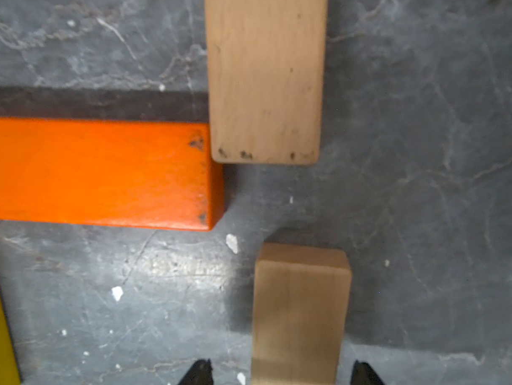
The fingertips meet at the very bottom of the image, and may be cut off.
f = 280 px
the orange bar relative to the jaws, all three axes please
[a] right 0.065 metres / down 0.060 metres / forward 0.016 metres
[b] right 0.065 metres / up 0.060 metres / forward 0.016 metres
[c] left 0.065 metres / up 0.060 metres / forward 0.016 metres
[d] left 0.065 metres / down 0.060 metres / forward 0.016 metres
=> c
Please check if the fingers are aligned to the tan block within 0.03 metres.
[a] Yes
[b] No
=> a
